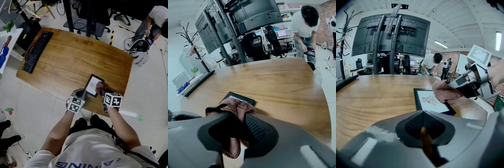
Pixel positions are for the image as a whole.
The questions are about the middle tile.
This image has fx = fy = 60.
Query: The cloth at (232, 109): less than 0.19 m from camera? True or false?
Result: True
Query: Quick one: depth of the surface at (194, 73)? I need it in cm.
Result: 78.1 cm
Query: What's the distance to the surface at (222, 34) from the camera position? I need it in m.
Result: 0.509 m
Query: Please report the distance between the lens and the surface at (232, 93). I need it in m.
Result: 0.204 m
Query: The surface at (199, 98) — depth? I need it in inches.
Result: 10.4 in
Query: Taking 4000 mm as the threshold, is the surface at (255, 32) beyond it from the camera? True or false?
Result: False
